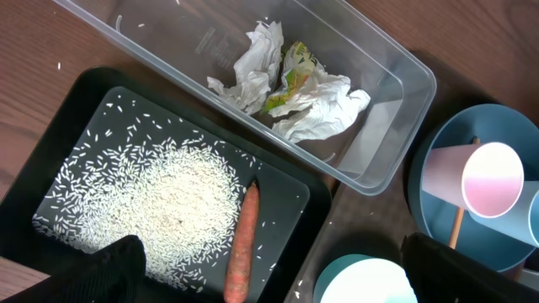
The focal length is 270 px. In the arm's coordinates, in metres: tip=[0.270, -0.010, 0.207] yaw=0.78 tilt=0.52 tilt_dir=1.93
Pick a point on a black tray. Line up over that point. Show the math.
Black tray: pixel (32, 249)
Going straight down, the gripper lands at: (225, 184)
Offset right in the picture ≈ -0.180 m
Offset up in the picture ≈ -0.060 m
Picture right, in the arm's axes = (cos(yaw), sin(yaw)) = (cos(0.78), sin(0.78)) = (0.711, 0.703)
Picture up, in the arm's axes = (-sin(yaw), cos(yaw)) = (-0.703, 0.711)
Move = offset right × picture right + offset up × picture up = -0.180 × (0.711, 0.703) + (-0.060) × (-0.703, 0.711) = (-0.086, -0.169) m
Goal = tip + move = (0.270, -0.010) + (-0.086, -0.169) = (0.184, -0.179) m
Length of the move = √((-0.086)² + (-0.169)²) = 0.190 m
Lined up to begin with (within 0.02 m)? 0.190 ≥ 0.02, so no
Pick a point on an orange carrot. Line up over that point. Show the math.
Orange carrot: pixel (238, 270)
Going straight down, the gripper lands at: (225, 184)
Offset right in the picture ≈ 0.014 m
Offset up in the picture ≈ -0.088 m
Picture right, in the arm's axes = (cos(yaw), sin(yaw)) = (cos(0.78), sin(0.78)) = (0.711, 0.703)
Picture up, in the arm's axes = (-sin(yaw), cos(yaw)) = (-0.703, 0.711)
Move = offset right × picture right + offset up × picture up = 0.014 × (0.711, 0.703) + (-0.088) × (-0.703, 0.711) = (0.072, -0.053) m
Goal = tip + move = (0.270, -0.010) + (0.072, -0.053) = (0.342, -0.063) m
Length of the move = √(0.072² + (-0.053)²) = 0.089 m
Lined up to begin with (within 0.02 m)? 0.089 ≥ 0.02, so no
